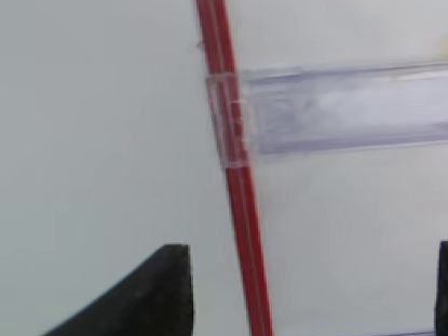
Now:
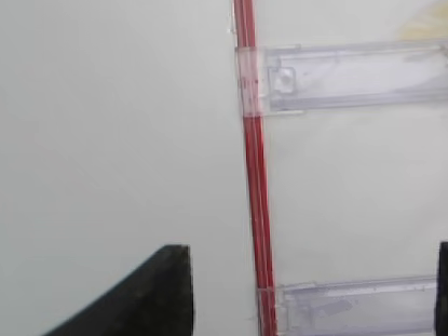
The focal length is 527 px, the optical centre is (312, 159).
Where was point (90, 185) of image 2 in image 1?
[30, 248]
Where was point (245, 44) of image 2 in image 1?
[219, 70]
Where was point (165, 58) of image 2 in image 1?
[105, 91]
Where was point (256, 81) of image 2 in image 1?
[238, 120]
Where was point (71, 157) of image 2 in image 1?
out of view
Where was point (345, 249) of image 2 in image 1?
[360, 306]
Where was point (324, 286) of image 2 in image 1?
out of view
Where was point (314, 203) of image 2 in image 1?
[321, 260]
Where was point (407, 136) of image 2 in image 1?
[446, 181]
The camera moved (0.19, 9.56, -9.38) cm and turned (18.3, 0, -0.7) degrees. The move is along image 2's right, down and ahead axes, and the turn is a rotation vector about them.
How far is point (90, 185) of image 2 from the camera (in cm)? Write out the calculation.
Match in image 1: (30, 248)
Lens distortion: small
Corrected for the turn = (30, 248) rotated by (-18.3, 0, 0.7) degrees = (-5, 434)
Disparity in y = 434 - 185 = 249 px
Pixels from centre = 434 - 159 = 275 px
Depth = (focal length * move down - pixels from centre * move ahead) / disparity = (527 * 9.56 - 275 * (-9.38)) / 249 = (5038.12 - (-2579.5)) / 249 = 7617.62 / 249 = 30.6 cm
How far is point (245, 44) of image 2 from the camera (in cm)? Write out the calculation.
Match in image 1: (219, 70)
Lens distortion: small
Corrected for the turn = (219, 70) rotated by (-18.3, 0, 0.7) degrees = (219, 239)
Disparity in y = 239 - 44 = 195 px
Pixels from centre = 239 - 159 = 80 px
Depth = (focal length * move down - pixels from centre * move ahead) / disparity = (527 * 9.56 - 80 * (-9.38)) / 195 = (5038.12 - (-750.4)) / 195 = 5788.52 / 195 = 29.7 cm
